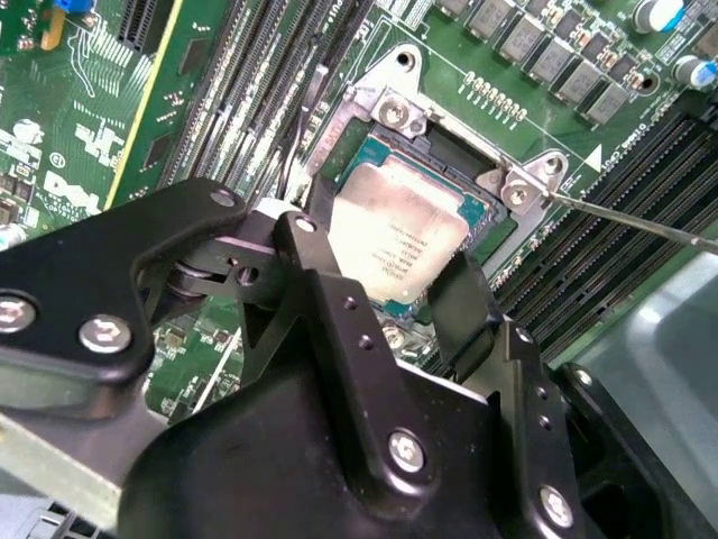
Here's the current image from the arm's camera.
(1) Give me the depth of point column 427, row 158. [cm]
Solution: The camera is 13.9 cm from point column 427, row 158.
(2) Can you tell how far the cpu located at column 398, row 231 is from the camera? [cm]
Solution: Around 14.6 cm.
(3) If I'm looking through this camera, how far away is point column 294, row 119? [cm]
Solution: Depth: 13.7 cm.
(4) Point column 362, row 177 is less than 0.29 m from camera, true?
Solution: Yes
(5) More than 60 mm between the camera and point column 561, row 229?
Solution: Yes
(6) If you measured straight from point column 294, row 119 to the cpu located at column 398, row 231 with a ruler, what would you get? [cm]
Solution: Around 4.8 cm, point to point.
